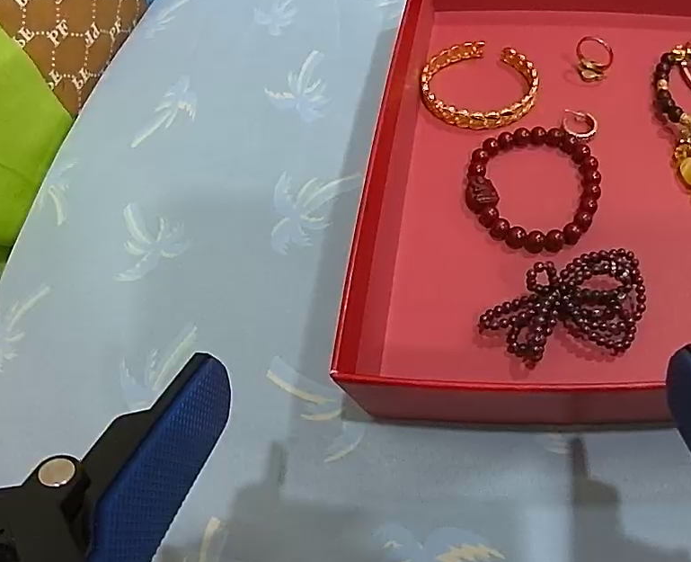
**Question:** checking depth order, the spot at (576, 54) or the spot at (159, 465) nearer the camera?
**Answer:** spot at (159, 465)

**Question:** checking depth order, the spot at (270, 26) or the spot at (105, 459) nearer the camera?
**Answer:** spot at (105, 459)

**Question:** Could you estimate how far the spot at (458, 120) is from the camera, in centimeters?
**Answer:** 24.9

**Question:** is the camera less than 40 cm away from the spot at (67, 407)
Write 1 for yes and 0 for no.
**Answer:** 1

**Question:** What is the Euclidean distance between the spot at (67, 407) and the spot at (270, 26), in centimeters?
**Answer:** 26.1

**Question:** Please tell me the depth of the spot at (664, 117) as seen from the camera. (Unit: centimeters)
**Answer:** 22.6

